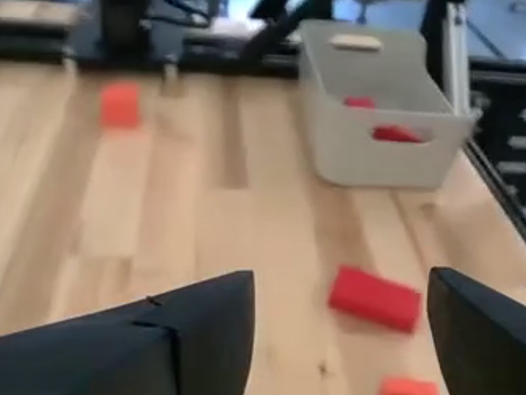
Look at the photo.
1. From the camera's perspective, is 'to the right of the small orange cube at <116, 104>' a wrong description of where the red bar is? Format: JSON
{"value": "no"}
2. Counting pixel rows from the top of the image, which of the red bar or the small orange cube at <116, 104> has the higher row index? Format: JSON
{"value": "the red bar"}
3. To set a sponge in the opposite half of the image from the red bar, should the robot put it in the right or left half? Format: JSON
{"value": "left"}
